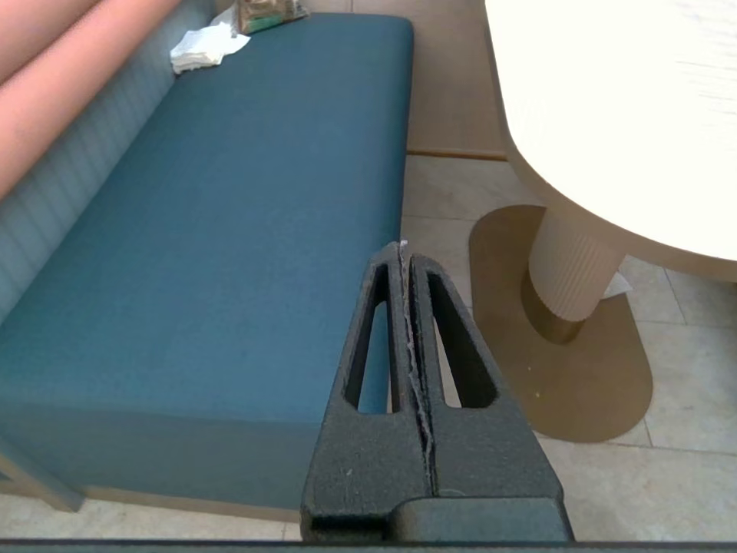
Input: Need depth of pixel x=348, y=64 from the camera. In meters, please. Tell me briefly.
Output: That's 1.028 m.
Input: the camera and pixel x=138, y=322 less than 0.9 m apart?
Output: Yes
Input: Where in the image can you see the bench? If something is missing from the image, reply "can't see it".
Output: x=232, y=231
